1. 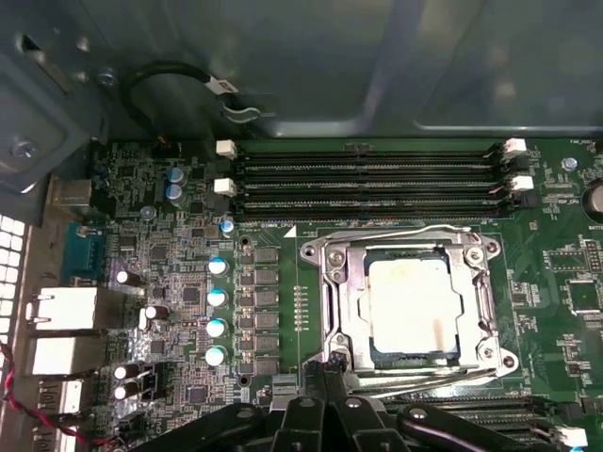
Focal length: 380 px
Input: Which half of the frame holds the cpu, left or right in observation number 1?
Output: right
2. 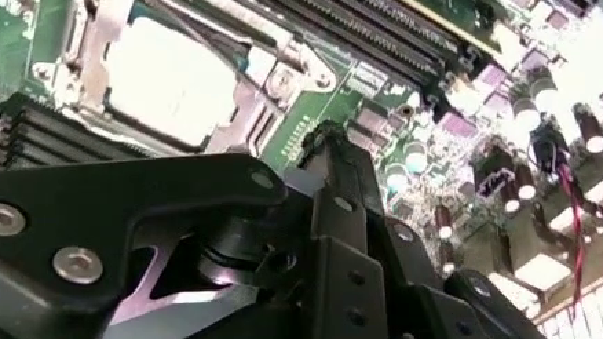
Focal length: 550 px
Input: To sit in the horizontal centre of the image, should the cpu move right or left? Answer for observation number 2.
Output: right
